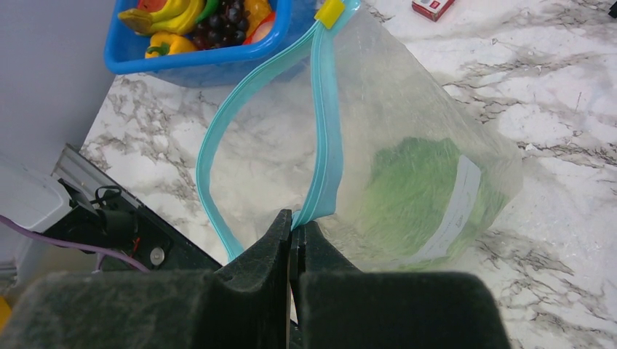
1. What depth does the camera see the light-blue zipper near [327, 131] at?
13.4 cm
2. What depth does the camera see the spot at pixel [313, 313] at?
3.2 cm
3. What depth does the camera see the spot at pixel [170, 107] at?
56.7 cm
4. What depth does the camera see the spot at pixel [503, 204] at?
32.6 cm
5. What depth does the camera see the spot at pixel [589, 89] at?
32.2 cm
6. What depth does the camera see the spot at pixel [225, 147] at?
50.0 cm
